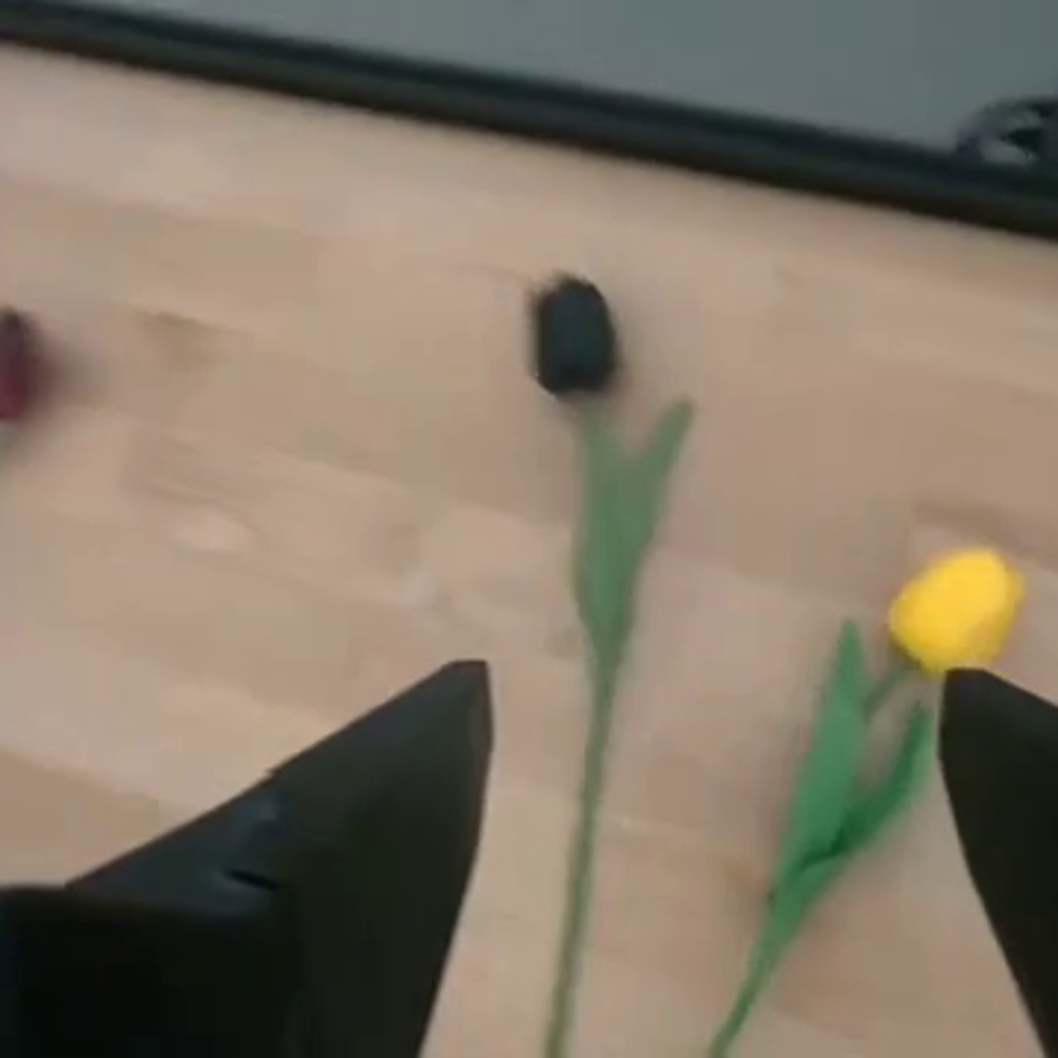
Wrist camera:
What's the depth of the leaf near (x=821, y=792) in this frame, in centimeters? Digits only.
32.4

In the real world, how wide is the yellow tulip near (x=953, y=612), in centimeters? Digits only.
4.4

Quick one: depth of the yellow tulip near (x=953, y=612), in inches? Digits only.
12.2

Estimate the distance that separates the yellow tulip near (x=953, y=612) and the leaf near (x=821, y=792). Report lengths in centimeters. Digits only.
7.6

